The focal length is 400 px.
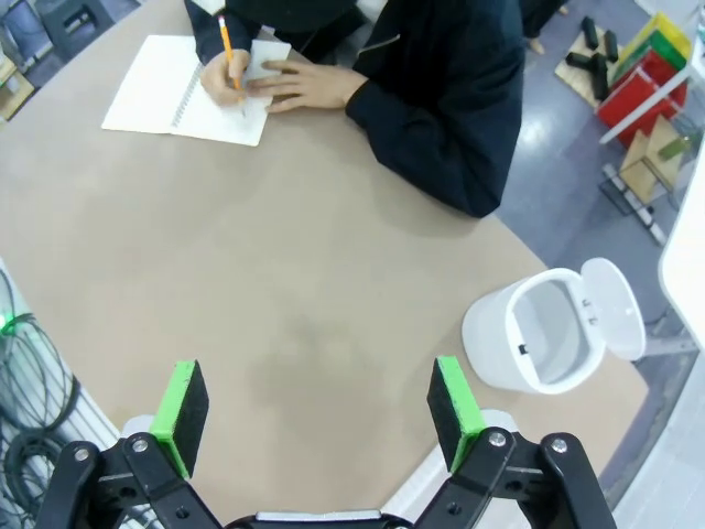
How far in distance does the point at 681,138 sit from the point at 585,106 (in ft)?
2.059

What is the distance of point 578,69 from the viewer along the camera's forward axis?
5.892ft

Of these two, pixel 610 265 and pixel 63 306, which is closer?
pixel 610 265

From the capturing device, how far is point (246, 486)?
459 millimetres

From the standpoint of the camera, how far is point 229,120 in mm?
556

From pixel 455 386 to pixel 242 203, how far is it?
472mm

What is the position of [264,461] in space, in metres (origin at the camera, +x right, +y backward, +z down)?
(-0.113, -0.469, 0.239)

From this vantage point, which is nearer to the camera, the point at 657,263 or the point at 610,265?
the point at 610,265

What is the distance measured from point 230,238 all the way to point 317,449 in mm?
299

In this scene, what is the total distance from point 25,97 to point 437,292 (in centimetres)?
198.1

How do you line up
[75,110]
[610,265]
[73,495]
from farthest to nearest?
[75,110], [610,265], [73,495]

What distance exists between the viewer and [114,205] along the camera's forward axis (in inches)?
20.30

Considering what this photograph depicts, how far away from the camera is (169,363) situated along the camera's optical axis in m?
0.482

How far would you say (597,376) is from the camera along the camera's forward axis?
534 mm

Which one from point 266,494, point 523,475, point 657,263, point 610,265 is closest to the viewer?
point 523,475

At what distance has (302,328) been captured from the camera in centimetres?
50.8

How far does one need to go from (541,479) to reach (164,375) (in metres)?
0.498

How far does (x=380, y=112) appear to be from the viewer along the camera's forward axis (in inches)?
20.27

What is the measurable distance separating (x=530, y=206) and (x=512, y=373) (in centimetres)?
135.0

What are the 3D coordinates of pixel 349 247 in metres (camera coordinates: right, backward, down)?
(-0.004, -0.535, -0.036)

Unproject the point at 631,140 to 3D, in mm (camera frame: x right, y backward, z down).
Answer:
(1447, -1649, -694)

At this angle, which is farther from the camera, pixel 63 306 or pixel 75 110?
pixel 75 110

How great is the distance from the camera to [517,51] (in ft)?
1.394
